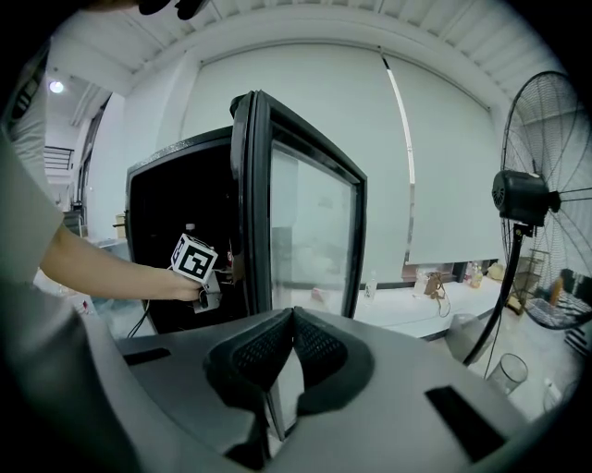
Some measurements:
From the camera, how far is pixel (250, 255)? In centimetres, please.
14.1
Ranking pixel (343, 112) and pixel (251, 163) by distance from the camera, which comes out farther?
pixel (343, 112)
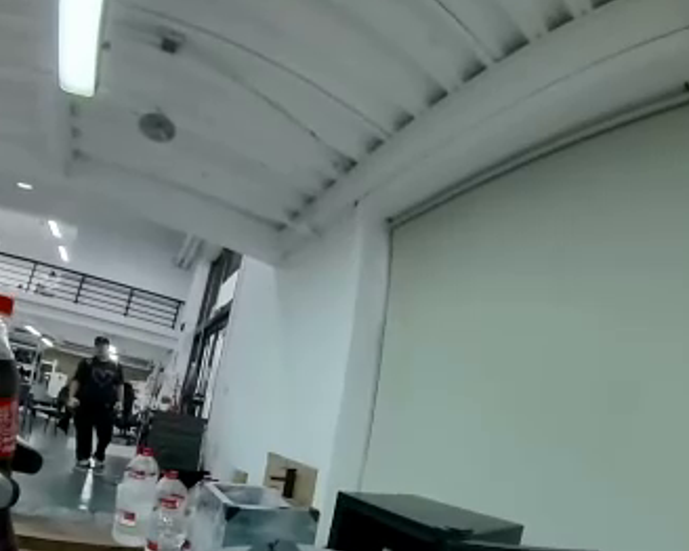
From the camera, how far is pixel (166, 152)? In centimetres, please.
203.3
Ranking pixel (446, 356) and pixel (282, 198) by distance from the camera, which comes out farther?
pixel (282, 198)
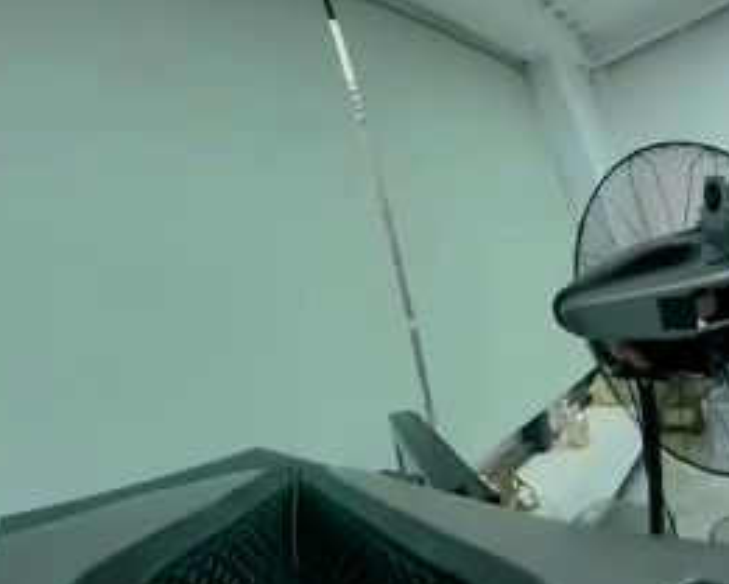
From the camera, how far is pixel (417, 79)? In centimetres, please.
166.7
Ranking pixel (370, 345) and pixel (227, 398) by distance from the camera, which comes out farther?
pixel (370, 345)
